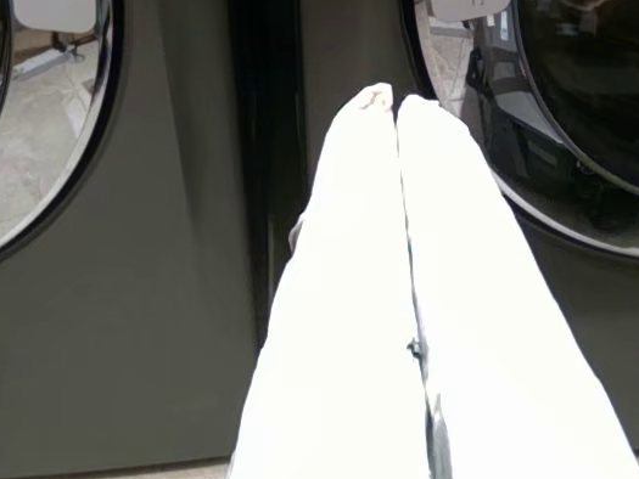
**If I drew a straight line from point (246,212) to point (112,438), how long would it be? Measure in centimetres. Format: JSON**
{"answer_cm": 29.6}

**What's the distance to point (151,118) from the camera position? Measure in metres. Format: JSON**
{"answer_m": 0.582}

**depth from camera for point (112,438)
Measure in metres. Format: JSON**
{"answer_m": 0.821}

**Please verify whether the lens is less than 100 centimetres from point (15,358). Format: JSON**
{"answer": true}

